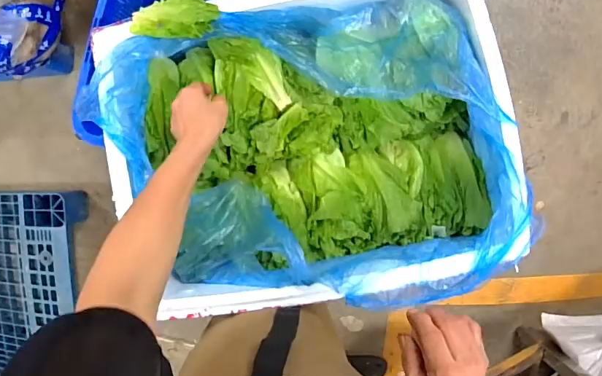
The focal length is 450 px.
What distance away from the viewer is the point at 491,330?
132.2 centimetres

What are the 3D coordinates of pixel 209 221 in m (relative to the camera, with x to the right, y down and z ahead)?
(-0.145, 0.054, 0.708)

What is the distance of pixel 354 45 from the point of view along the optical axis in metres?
0.679

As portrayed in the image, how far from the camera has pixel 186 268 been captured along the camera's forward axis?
0.709m

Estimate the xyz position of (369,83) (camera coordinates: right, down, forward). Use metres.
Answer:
(0.108, -0.160, 0.679)

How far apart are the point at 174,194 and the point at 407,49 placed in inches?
16.32

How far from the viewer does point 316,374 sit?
0.442 m

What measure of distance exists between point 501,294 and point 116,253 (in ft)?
4.167

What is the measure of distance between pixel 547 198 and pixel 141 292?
1365 mm

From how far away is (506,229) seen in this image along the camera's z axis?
23.82 inches

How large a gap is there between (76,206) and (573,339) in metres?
1.491

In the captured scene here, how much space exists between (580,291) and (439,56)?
114.5 centimetres

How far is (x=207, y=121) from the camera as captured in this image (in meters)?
0.543

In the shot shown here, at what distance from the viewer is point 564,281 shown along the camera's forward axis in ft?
4.246

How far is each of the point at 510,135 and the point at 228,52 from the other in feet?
1.426

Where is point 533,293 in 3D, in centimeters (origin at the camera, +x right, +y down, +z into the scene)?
(77.2, 34.1, 130.6)

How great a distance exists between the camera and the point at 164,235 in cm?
43.3

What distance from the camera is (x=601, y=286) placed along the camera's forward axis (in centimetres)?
129.7
